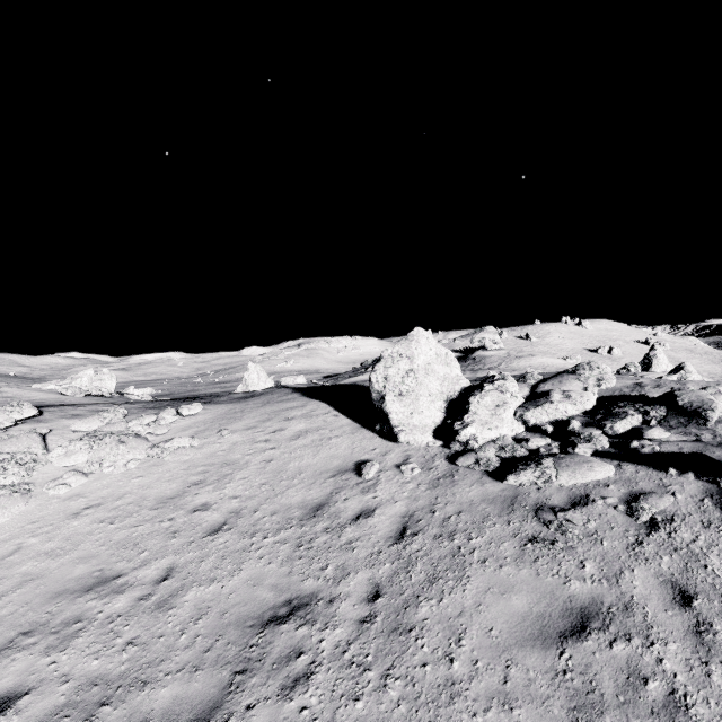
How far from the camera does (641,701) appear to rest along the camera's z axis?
12.4ft

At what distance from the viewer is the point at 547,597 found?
507 centimetres

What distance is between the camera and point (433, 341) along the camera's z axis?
12258 millimetres

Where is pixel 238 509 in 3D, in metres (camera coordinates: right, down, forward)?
(-2.94, 3.57, 8.68)

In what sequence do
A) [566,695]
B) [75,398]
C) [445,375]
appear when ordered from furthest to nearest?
[75,398], [445,375], [566,695]

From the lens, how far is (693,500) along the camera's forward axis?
6.08 metres

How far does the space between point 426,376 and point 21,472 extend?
41.3ft

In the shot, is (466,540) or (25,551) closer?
(466,540)

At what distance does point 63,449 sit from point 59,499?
8.15 feet

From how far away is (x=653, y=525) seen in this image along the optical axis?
5.79 m

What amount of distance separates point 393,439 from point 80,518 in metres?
8.25

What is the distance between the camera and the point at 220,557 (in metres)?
7.19

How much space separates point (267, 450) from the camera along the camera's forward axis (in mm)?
11398

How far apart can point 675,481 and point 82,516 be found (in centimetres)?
1306

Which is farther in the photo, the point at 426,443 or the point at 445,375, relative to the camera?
the point at 445,375

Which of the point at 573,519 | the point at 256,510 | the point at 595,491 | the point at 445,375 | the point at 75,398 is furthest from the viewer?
the point at 75,398

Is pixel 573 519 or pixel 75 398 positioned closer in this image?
pixel 573 519

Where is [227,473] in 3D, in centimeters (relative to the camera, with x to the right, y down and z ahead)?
(-383, 322, 1034)

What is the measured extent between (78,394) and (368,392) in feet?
74.3

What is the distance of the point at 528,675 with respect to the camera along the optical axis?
13.9ft

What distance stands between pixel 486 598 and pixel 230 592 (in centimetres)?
428

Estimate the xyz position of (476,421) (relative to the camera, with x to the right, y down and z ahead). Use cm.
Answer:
(314, 164, 980)

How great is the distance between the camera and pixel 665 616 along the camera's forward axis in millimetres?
4496
